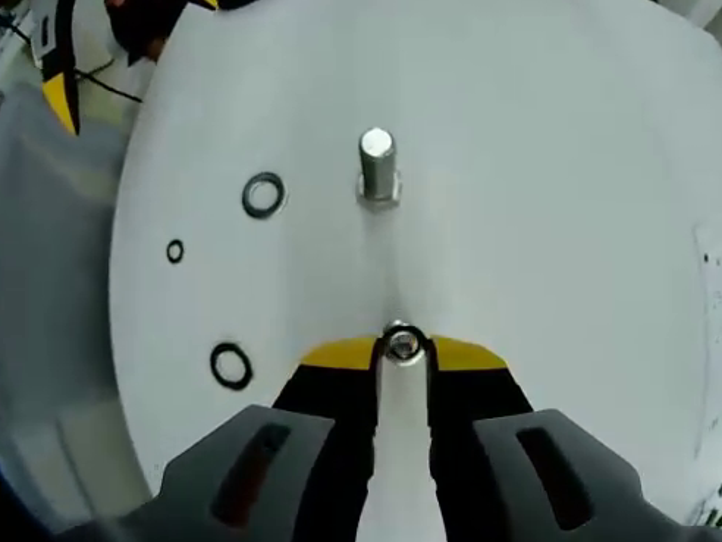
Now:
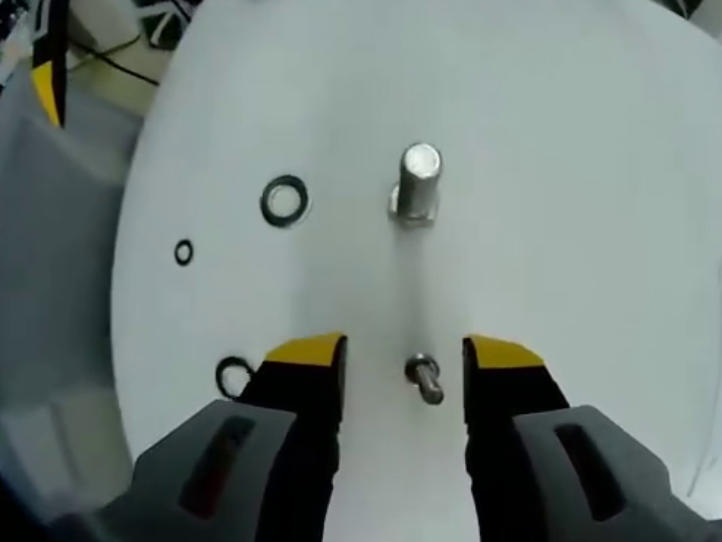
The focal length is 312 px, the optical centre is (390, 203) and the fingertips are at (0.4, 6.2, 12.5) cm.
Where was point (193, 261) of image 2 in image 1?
[183, 259]
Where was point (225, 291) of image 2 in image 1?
[214, 283]
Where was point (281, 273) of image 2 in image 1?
[264, 262]
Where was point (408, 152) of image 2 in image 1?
[364, 136]
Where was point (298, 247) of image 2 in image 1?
[278, 237]
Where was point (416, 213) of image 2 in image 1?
[381, 194]
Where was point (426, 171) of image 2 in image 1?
[380, 151]
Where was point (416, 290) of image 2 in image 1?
[388, 268]
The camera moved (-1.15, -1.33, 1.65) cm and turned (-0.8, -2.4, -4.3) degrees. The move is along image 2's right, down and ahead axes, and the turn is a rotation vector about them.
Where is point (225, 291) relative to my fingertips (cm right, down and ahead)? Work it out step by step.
Same point in image 1: (214, 283)
Lens distortion: too large to triangulate
Depth by eye ≈ 17.7 cm
Right of the camera ≈ -10.8 cm
Down from the camera ≈ 5.7 cm
Offset = (right, down, depth) - fingertips = (-10.8, 5.7, 17.7) - (0.4, 6.2, 12.5) = (-11.2, -0.5, 5.2) cm
Would the fingertips close on that exact spot? no
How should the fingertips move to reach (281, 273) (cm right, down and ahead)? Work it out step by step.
Same point in image 1: (264, 262)
Lens distortion: too large to triangulate
Depth by eye ≈ 18.1 cm
Right of the camera ≈ -6.8 cm
Down from the camera ≈ 4.3 cm
Offset = (right, down, depth) - fingertips = (-6.8, 4.3, 18.1) - (0.4, 6.2, 12.5) = (-7.2, -1.9, 5.6) cm
Would the fingertips close on that exact spot? no
